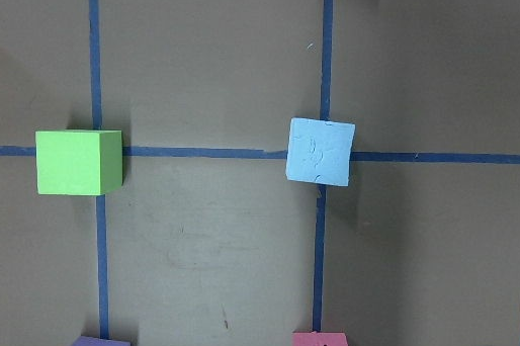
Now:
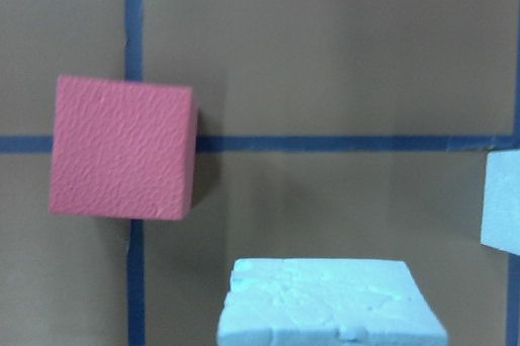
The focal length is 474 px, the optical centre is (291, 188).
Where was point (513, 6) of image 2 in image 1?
out of view
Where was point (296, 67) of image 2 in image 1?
out of view
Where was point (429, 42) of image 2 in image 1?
out of view
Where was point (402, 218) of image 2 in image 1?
out of view
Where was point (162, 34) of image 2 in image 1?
out of view
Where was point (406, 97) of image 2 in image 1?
out of view
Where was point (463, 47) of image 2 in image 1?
out of view
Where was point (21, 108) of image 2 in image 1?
out of view
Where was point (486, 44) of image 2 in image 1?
out of view
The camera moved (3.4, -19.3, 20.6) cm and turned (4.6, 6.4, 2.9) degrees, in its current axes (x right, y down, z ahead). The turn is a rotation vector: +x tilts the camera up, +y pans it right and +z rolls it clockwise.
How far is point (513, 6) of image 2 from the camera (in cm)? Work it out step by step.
In image 1: out of view, so can't triangulate
Depth ≈ 28.9 cm
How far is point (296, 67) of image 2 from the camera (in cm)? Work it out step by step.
In image 1: out of view, so can't triangulate
Depth ≈ 28.2 cm
